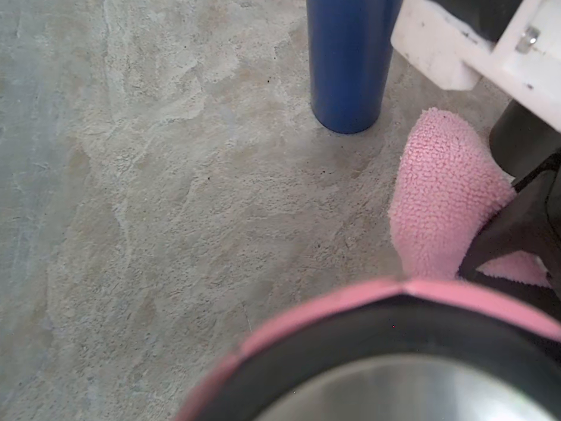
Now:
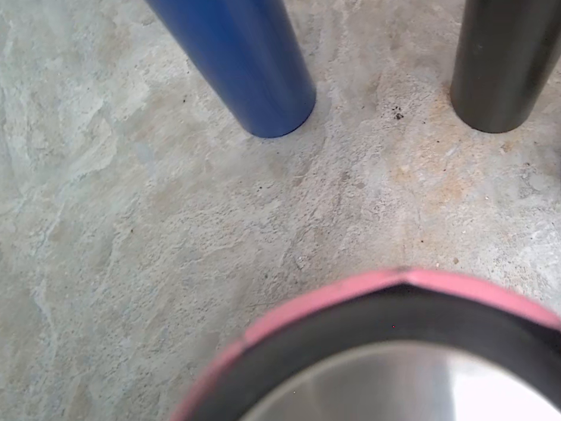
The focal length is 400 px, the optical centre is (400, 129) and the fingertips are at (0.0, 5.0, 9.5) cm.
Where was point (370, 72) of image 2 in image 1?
[427, 102]
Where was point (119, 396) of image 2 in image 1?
[180, 314]
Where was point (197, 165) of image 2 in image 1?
[272, 138]
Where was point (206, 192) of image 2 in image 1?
[277, 163]
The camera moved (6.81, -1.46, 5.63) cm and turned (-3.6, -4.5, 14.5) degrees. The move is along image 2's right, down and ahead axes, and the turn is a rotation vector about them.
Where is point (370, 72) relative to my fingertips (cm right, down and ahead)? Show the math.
In image 1: (427, 102)
Lens distortion: small
With the camera's turn undone = (427, 102) rotated by (3.6, 4.5, -14.5) degrees = (448, 67)
Shift in x = 448 - 370 = 78 px
Pixels from centre = 448 - 400 = 48 px
Depth = (focal length * move right - pixels from centre * move ahead) / shift = (400 * 6.81 - 48 * 5.63) / 78 = (2724 - 270.24) / 78 = 2453.76 / 78 = 31.5 cm
Right of the camera ~ -2.3 cm
Down from the camera ~ -4.1 cm
From the fingertips = (right, down, depth) - fingertips = (-2.3, -4.1, 31.5) - (0.0, 5.0, 9.5) = (-2.3, -9.1, 22.0) cm
Between the fingers? no
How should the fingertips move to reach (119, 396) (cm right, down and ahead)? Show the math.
In image 1: (180, 314)
Lens distortion: small
With the camera's turn undone = (180, 314) rotated by (3.6, 4.5, -14.5) degrees = (271, 321)
Shift in x = 271 - 119 = 152 px
Pixels from centre = 271 - 400 = -129 px
Depth = (focal length * move right - pixels from centre * move ahead) / shift = (400 * 6.81 - (-129) * 5.63) / 152 = (2724 - (-726.27)) / 152 = 3450.27 / 152 = 22.7 cm
Right of the camera ~ -15.9 cm
Down from the camera ~ 14.2 cm
From the fingertips = (right, down, depth) - fingertips = (-15.9, 14.2, 22.7) - (0.0, 5.0, 9.5) = (-15.9, 9.2, 13.2) cm
Between the fingers? no
